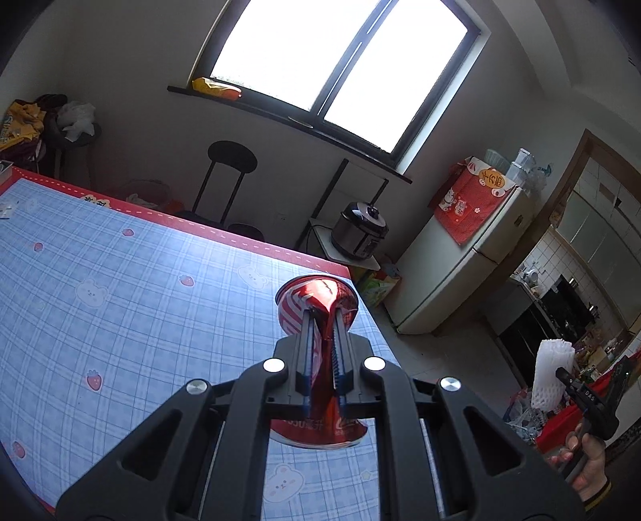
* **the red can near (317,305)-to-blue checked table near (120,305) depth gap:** 6.9 in
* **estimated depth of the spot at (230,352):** 13.6 in
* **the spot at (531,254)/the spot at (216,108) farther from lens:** the spot at (531,254)
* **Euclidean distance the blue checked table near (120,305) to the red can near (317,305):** 14.4 in
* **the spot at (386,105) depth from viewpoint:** 52.7 in
